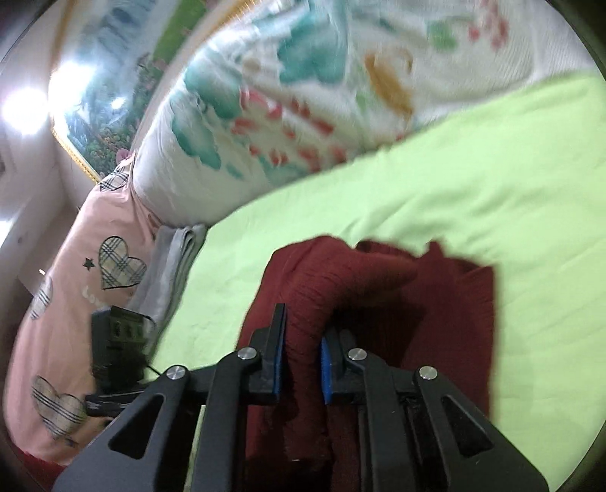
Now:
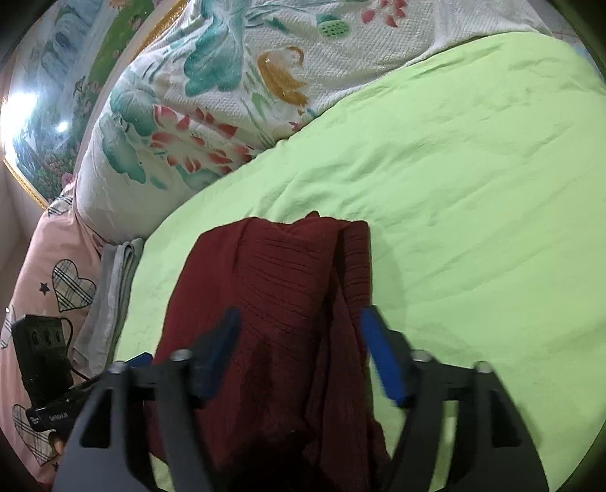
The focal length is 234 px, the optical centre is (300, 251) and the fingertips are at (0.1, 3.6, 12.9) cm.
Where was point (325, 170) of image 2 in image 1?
[445, 196]
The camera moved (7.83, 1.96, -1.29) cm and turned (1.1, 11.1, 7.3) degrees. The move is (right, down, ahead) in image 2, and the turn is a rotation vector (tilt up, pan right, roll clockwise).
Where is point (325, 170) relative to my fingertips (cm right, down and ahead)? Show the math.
Match in image 1: (445, 196)
Lens distortion: too large to triangulate
Estimated depth ≈ 25.4 cm
Right of the camera ≈ 2.9 cm
Down from the camera ≈ -9.2 cm
Offset = (right, down, depth) - fingertips = (2.9, -9.2, 25.4) - (0.1, 3.6, 12.9) = (2.8, -12.8, 12.5) cm
Would closing now pinch that exact spot? no
